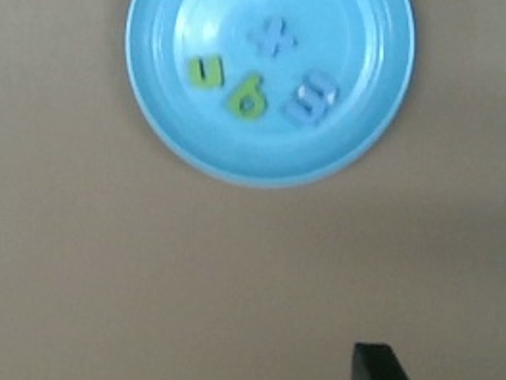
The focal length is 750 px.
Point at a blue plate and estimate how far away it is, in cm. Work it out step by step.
Position in the image: (269, 27)
Endpoints: (127, 41), (413, 41)
Size in pixels = 413 - 127 = 286 px
Real size ≈ 19.8 cm
Depth = focal length × real size / size in pixels = 750 × 19.8 / 286 = 51.9 cm
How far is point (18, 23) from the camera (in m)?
0.560
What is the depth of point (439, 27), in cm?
52.7
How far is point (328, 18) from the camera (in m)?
0.530
